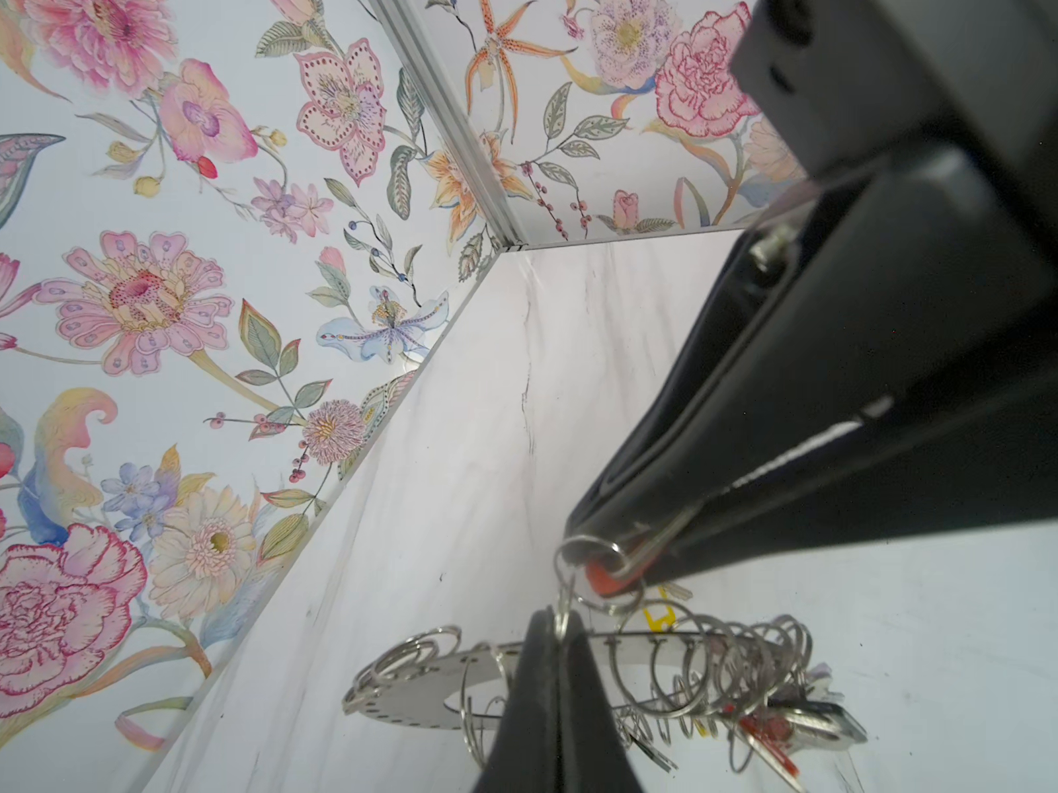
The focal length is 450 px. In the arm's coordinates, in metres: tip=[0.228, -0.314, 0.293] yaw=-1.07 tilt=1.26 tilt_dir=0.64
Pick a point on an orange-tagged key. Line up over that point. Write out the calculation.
Orange-tagged key: pixel (604, 580)
Going straight down, the gripper lands at: (731, 773)
Error right in the image ≈ 0.017 m (measured in the arm's xy plane; from this camera angle, the point appears left of the landing spot)
Error up in the image ≈ 0.003 m
Image right, in the arm's axes = (cos(yaw), sin(yaw)) = (cos(-1.07), sin(-1.07)) = (0.480, -0.877)
Image up, in the arm's axes = (-sin(yaw), cos(yaw)) = (0.877, 0.480)
Move = error right · image right + error up · image up = 0.017 · (0.480, -0.877) + 0.003 · (0.877, 0.480) = (0.011, -0.013) m
Goal = tip + move = (0.228, -0.314) + (0.011, -0.013) = (0.239, -0.327) m
Distance to move = √(0.011² + (-0.013)²) = 0.017 m
Lined up to begin with (within 0.02 m)? 0.017 < 0.02, so yes
